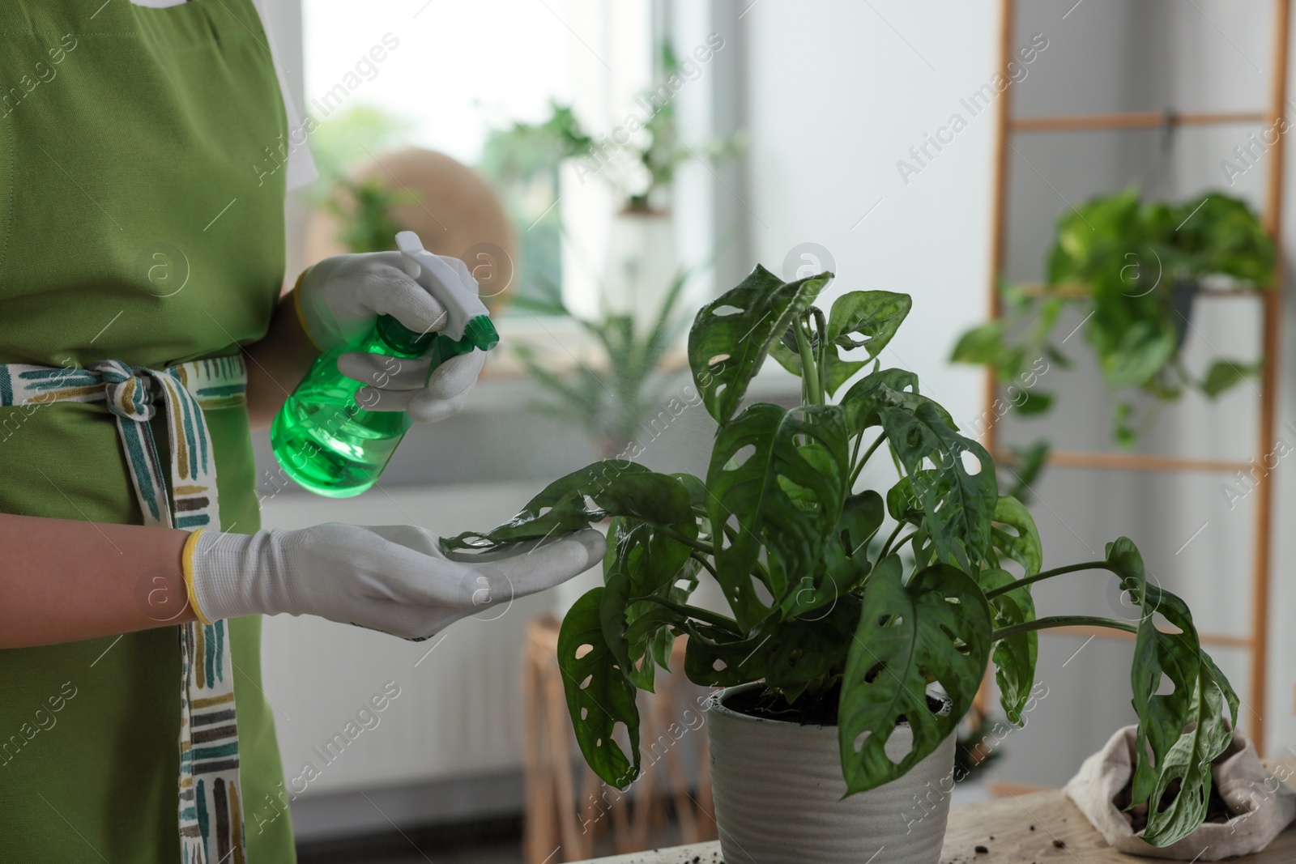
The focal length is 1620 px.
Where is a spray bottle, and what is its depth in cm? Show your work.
Pixel: (330, 402)
Edge pixels: (295, 479), (455, 285)
Apparent span = sqrt((455 - 295)^2 + (479 - 285)^2) = 251 px
True span ≈ 15.5 cm
Distance = focal length * true span / apparent span = 1620 * 15.5 / 251 = 100.0 cm
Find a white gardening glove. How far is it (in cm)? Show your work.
Pixel: (371, 576)
Edge pixels: (185, 572), (600, 557)
Apparent span = sqrt((600 - 185)^2 + (572 - 557)^2) = 415 px
True span ≈ 21.0 cm
Distance = focal length * true span / apparent span = 1620 * 21.0 / 415 = 82.0 cm
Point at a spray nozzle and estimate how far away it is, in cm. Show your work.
Pixel: (449, 293)
Edge pixels: (399, 233), (492, 347)
Apparent span = sqrt((492 - 399)^2 + (347 - 233)^2) = 147 px
True span ≈ 8.3 cm
Distance = focal length * true span / apparent span = 1620 * 8.3 / 147 = 91.5 cm
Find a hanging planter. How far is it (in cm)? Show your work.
Pixel: (1127, 298)
Edge pixels: (954, 360), (1263, 228)
Apparent span = sqrt((1263 - 954)^2 + (360 - 228)^2) = 336 px
True span ≈ 34.8 cm
Distance = focal length * true span / apparent span = 1620 * 34.8 / 336 = 167.8 cm
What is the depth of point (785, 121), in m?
2.169
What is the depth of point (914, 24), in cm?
193.1
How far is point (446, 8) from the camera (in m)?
2.029
